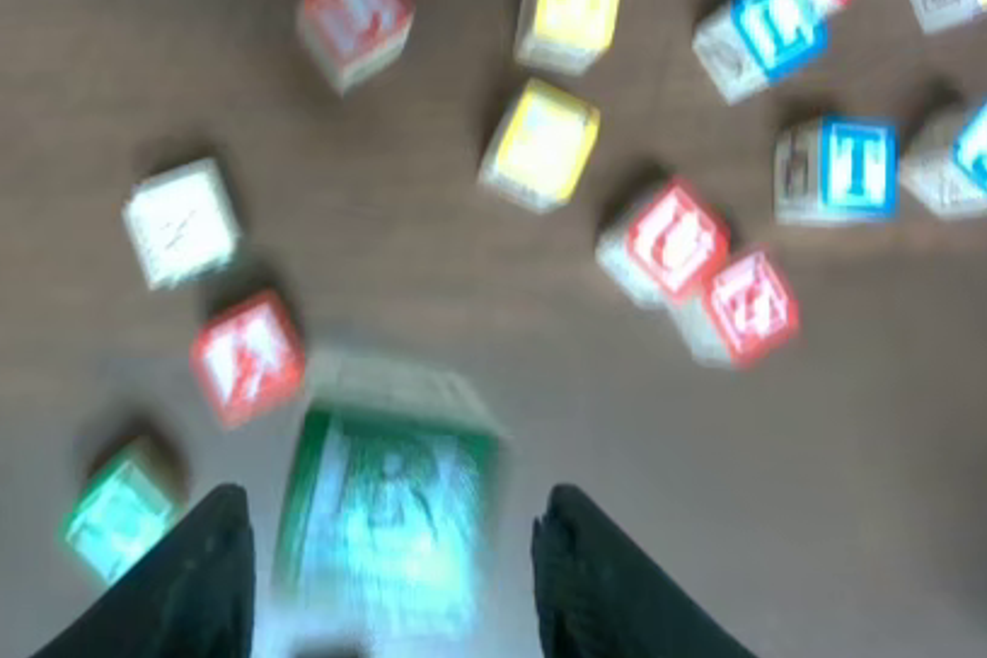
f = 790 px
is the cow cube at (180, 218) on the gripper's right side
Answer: no
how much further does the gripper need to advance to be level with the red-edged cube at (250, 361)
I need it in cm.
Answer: Looks like 15.0 cm.
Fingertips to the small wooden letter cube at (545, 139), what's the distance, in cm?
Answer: About 20.5 cm from the small wooden letter cube at (545, 139).
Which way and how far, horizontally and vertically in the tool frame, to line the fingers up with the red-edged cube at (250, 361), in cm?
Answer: To center the red-edged cube at (250, 361) on the tool axis, the gripper moves 4.6 cm to the left and 7.7 cm down.
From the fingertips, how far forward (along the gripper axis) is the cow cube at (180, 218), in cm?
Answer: 17.1 cm or so.
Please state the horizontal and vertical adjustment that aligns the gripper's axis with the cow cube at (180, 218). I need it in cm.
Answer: In the end effector's frame, pointing the fingers straight at the cow cube at (180, 218) calls for a shift of 7.0 cm to the left and 3.4 cm down.
